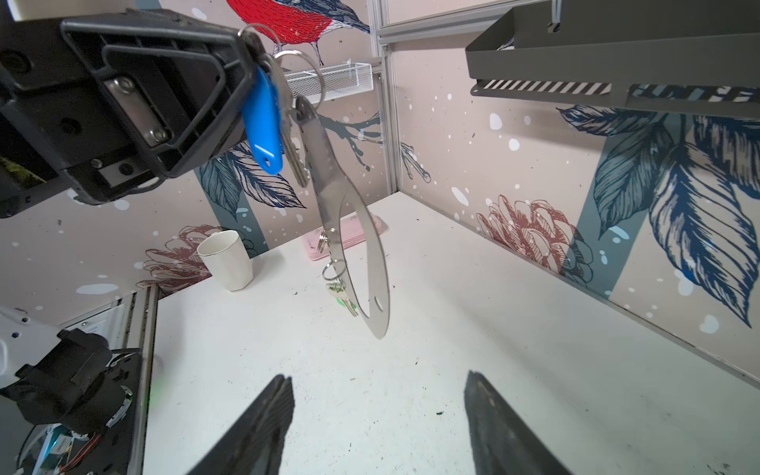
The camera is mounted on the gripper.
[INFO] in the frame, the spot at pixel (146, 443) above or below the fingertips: below
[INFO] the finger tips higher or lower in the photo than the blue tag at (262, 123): lower
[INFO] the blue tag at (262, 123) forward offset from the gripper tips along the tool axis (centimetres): 6.4
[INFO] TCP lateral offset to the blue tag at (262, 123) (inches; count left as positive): +2.1
